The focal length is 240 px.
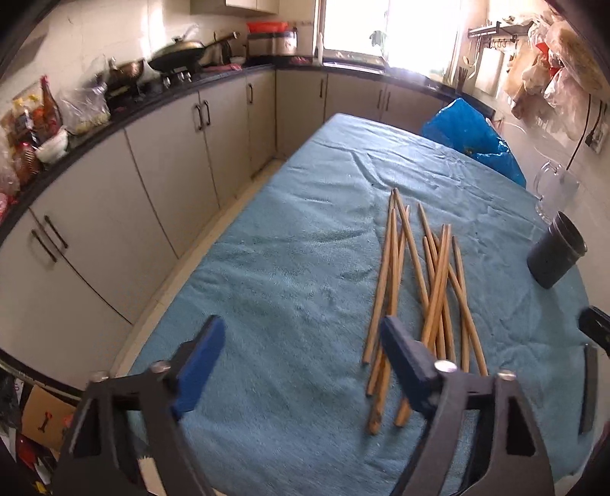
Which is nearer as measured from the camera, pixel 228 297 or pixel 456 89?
pixel 228 297

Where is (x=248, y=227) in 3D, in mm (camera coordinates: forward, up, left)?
(238, 29, 56)

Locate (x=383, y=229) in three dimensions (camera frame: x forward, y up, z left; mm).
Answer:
(274, 31, -99)

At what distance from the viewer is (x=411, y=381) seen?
2.83 inches

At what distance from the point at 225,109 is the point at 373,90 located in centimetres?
87.1

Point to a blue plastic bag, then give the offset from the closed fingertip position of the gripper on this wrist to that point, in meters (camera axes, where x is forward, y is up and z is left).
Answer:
[473, 137], offset (0.489, 0.473, -0.639)

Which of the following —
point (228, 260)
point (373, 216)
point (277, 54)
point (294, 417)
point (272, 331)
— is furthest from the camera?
point (277, 54)

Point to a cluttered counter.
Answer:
(76, 114)

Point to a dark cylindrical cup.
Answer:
(554, 255)

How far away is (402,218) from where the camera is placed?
28.5cm

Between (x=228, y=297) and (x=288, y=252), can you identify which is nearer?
(x=228, y=297)

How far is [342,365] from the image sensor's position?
6.29 inches

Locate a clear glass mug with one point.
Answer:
[554, 187]

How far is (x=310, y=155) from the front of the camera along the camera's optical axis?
37.6 centimetres

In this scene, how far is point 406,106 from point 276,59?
2.904ft

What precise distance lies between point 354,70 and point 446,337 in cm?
163.8

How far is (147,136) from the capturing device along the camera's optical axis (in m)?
0.620

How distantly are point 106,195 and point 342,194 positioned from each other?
0.746m

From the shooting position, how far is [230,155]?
120.3 cm

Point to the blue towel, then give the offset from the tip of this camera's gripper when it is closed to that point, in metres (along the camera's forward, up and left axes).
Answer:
[289, 275], offset (0.077, 0.017, 0.011)

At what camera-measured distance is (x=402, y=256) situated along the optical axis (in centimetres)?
24.1

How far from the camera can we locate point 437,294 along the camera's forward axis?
0.644ft
